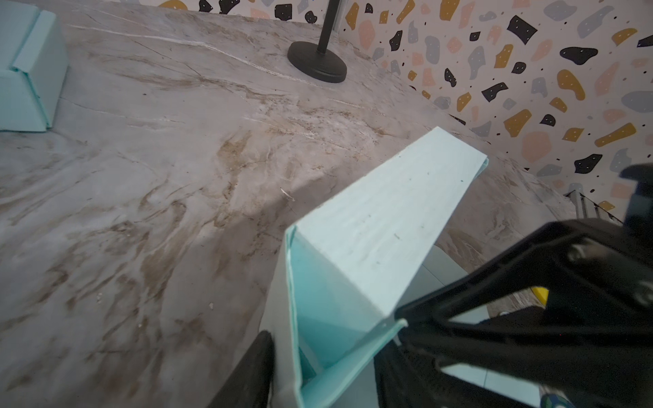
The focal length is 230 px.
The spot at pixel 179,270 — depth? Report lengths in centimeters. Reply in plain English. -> From where the picture was taken, the spot at pixel 179,270 is about 15.2 cm away.
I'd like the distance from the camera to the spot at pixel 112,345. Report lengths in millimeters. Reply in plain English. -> From where the picture was taken, the spot at pixel 112,345 is about 120 mm away.
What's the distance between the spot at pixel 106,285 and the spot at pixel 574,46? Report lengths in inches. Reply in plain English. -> The distance separating the spot at pixel 106,285 and the spot at pixel 574,46 is roughly 29.3 in.
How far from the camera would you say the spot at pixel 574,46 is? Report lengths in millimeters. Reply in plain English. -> The distance between the lens and the spot at pixel 574,46 is 430 mm.
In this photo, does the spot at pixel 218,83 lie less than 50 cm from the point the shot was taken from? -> Yep
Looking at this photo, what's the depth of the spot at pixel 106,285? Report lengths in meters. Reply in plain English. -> Along the camera's viewing axis, the spot at pixel 106,285 is 0.134 m out.
